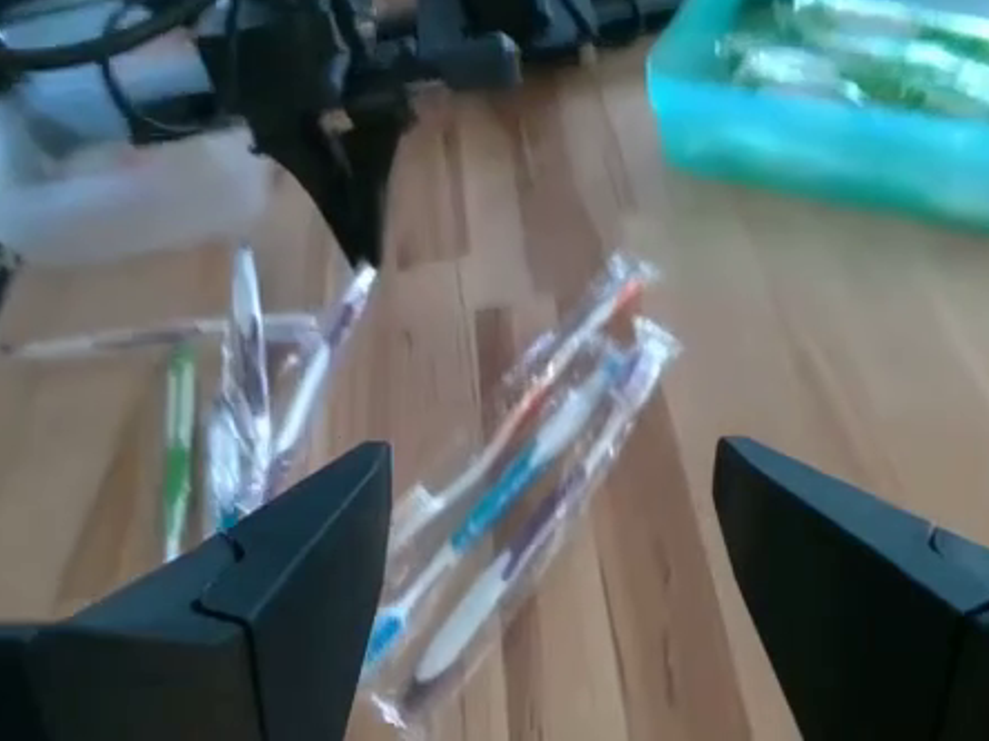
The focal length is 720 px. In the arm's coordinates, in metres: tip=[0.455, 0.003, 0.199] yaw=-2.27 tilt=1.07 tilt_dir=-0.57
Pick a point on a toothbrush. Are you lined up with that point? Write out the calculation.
Toothbrush: at (564, 421)
Where the gripper would land, going straight down: (652, 736)
Gap right in the image ≈ -0.023 m
Gap up in the image ≈ 0.131 m
Image right, in the arm's axes = (cos(yaw), sin(yaw)) = (cos(-2.27), sin(-2.27)) = (-0.644, -0.765)
Image up, in the arm's axes = (-sin(yaw), cos(yaw)) = (0.765, -0.644)
Move = gap right × image right + gap up × image up = -0.023 × (-0.644, -0.765) + 0.131 × (0.765, -0.644) = (0.115, -0.067) m
Goal = tip + move = (0.455, 0.003) + (0.115, -0.067) = (0.570, -0.064) m
Length of the move = √(0.115² + (-0.067)²) = 0.133 m
Lined up (within 0.02 m)? 0.133 ≥ 0.02, so no
